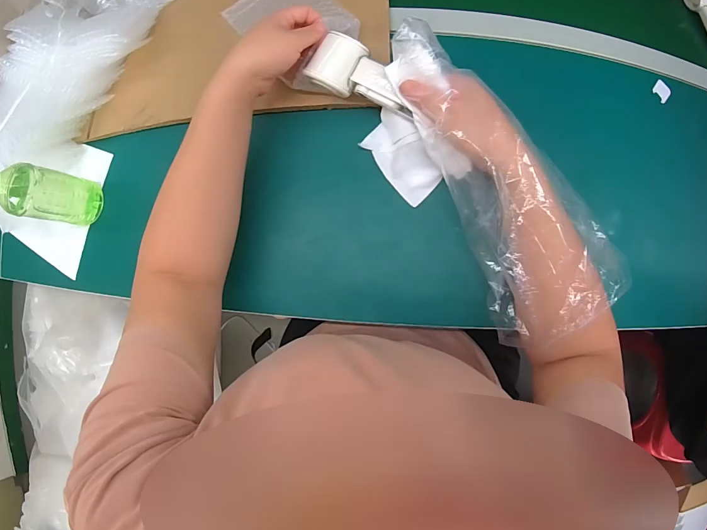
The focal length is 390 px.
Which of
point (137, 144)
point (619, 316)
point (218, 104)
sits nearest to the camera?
point (218, 104)

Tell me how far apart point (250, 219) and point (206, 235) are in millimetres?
116

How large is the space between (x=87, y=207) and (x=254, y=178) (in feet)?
0.811

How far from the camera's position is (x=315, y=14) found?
1.151 feet

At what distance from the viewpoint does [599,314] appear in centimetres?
30.7

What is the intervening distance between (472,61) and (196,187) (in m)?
0.333

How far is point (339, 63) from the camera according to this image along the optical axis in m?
0.348

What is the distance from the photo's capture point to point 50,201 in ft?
1.172

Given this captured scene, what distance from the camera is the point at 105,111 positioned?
0.450m

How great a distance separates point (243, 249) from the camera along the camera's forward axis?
447mm

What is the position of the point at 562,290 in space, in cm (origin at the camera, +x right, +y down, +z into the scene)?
(18.7, 2.3, 30.9)

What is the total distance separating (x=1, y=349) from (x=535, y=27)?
214.6 centimetres

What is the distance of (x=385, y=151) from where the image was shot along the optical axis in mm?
409

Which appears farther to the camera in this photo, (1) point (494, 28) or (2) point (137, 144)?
(2) point (137, 144)

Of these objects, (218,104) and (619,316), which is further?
(619,316)

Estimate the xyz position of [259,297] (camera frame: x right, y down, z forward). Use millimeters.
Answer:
(-106, 37, 429)

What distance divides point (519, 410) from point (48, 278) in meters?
0.662

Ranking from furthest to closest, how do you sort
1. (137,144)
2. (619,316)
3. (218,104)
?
(137,144) > (619,316) > (218,104)

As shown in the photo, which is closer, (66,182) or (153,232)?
(153,232)

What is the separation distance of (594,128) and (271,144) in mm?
397

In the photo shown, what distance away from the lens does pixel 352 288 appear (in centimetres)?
41.4

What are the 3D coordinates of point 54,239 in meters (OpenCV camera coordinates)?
(-0.459, -0.037, 0.464)

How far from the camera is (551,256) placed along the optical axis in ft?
1.016
